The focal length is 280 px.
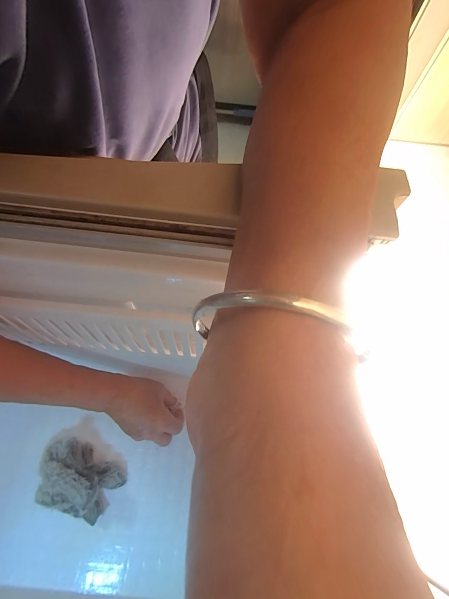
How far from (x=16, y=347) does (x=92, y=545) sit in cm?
30.6

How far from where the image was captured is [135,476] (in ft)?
1.346

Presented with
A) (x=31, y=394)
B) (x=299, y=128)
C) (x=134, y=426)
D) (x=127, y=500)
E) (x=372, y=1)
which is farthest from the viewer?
(x=127, y=500)

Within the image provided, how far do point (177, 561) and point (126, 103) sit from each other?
0.514 meters

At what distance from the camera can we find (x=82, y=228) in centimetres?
16.2

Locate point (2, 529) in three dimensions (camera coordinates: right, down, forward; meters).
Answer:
(-0.303, 0.314, 0.379)

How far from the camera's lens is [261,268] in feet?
0.268

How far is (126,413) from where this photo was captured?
1.166 ft

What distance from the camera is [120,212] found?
0.165 meters

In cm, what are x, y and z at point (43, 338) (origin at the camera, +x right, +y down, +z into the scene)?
(-19.9, 4.2, 30.5)

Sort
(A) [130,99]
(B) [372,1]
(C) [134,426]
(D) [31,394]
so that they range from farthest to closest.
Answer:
1. (C) [134,426]
2. (D) [31,394]
3. (A) [130,99]
4. (B) [372,1]

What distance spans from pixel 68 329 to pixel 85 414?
230 mm

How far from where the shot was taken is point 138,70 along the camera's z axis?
0.190 metres

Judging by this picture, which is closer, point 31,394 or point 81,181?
point 81,181

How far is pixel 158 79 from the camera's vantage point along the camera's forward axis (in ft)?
0.676

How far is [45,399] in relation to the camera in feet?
0.961

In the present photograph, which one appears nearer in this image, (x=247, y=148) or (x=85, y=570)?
(x=247, y=148)

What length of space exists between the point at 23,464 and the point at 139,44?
538 millimetres

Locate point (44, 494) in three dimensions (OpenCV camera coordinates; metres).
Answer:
(-0.228, 0.247, 0.352)

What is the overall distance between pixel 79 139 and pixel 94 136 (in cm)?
1.0

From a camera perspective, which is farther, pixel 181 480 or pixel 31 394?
pixel 181 480

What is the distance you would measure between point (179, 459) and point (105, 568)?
153 mm

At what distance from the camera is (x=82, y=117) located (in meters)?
0.183
